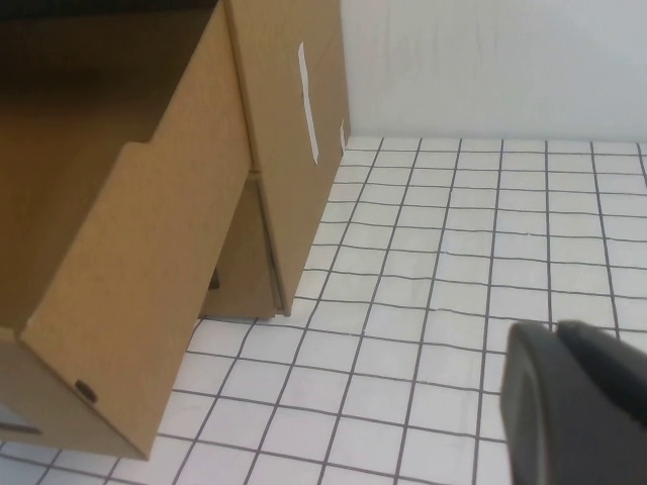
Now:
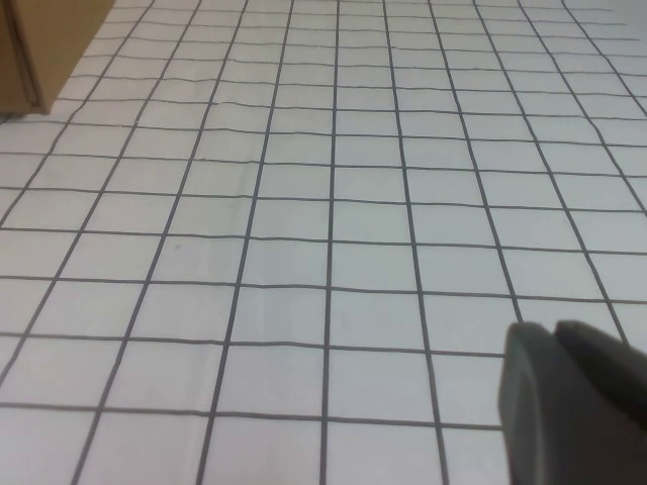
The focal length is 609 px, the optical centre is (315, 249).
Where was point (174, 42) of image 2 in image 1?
[390, 228]
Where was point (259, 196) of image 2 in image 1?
[481, 436]
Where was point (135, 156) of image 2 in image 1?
[365, 372]
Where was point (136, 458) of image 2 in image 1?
out of view
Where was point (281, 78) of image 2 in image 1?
[493, 277]
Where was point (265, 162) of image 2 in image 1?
[484, 390]
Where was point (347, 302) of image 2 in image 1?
out of view
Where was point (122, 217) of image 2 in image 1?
[359, 450]
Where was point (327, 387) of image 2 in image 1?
out of view
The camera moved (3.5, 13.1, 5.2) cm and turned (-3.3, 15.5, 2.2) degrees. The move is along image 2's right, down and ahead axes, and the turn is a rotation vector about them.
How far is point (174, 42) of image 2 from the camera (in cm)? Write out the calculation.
Same point in image 1: (390, 228)
Lens distortion: small
Corrected for the turn = (390, 228) rotated by (3.3, -15.5, -2.2) degrees = (223, 193)
Disparity in y = 193 - 42 = 151 px
Pixels from centre = 193 - 249 = -56 px
Depth = (focal length * move down - pixels from centre * move ahead) / disparity = (609 * 13.1 - (-56) * 5.2) / 151 = (7977.9 - (-291.2)) / 151 = 8269.1 / 151 = 54.8 cm
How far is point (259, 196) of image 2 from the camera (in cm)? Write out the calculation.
Same point in image 1: (481, 436)
Lens distortion: small
Corrected for the turn = (481, 436) rotated by (3.3, -15.5, -2.2) degrees = (317, 389)
Disparity in y = 389 - 196 = 193 px
Pixels from centre = 389 - 249 = 140 px
Depth = (focal length * move down - pixels from centre * move ahead) / disparity = (609 * 13.1 - 140 * 5.2) / 193 = (7977.9 - 728) / 193 = 7249.9 / 193 = 37.6 cm
